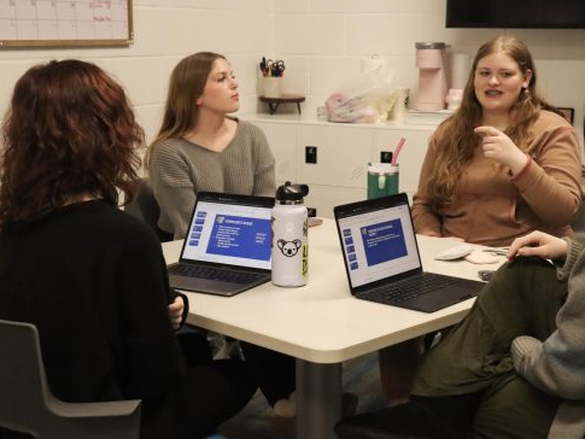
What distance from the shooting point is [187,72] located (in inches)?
109

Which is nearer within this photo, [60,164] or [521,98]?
[60,164]

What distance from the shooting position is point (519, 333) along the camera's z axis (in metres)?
1.65

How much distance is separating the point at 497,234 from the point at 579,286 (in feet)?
3.90

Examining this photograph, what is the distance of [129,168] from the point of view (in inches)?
63.7

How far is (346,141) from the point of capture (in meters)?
3.79

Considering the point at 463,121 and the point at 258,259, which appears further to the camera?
the point at 463,121

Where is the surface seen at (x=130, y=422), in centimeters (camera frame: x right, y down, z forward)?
(-28, 35, 143)

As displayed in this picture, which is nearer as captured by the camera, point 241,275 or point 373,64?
point 241,275

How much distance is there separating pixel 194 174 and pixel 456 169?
32.7 inches

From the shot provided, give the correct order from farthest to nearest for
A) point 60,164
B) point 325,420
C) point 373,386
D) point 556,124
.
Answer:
1. point 373,386
2. point 556,124
3. point 325,420
4. point 60,164

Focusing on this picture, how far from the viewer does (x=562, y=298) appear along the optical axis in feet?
5.27

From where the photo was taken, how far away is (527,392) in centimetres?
154

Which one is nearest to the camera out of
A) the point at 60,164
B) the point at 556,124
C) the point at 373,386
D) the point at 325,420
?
the point at 60,164

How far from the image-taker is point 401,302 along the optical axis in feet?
6.11

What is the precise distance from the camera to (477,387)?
1610mm

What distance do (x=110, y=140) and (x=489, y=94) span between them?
4.74ft

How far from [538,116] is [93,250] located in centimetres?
162

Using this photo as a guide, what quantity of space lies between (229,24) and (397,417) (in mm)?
2724

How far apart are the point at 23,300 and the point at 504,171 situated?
156cm

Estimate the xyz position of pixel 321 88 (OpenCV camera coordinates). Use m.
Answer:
(0.15, -0.66, 4.20)

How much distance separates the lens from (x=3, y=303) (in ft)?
5.06

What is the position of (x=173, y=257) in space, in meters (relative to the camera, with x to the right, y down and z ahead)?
(-0.32, 0.10, 2.28)
